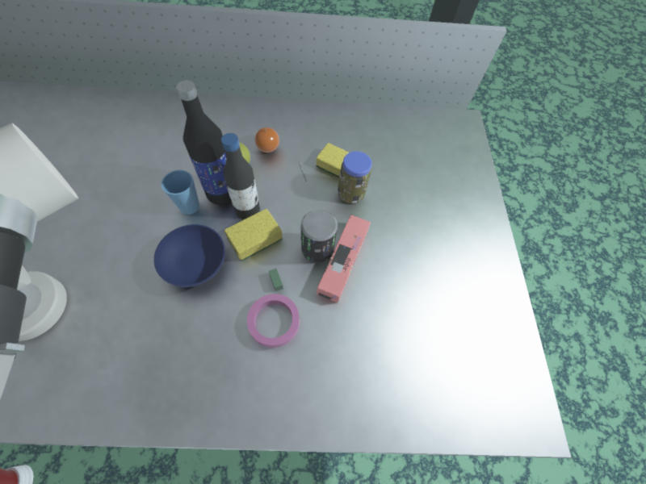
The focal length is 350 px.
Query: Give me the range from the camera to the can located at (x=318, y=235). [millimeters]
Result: About 689 mm
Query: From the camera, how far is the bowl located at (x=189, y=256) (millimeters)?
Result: About 769 mm
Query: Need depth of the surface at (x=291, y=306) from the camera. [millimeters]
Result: About 707 mm
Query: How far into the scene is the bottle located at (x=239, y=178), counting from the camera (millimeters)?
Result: About 696 mm
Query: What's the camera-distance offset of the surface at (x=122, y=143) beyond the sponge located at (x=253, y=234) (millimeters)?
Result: About 152 mm
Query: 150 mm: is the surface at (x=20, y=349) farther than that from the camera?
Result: Yes
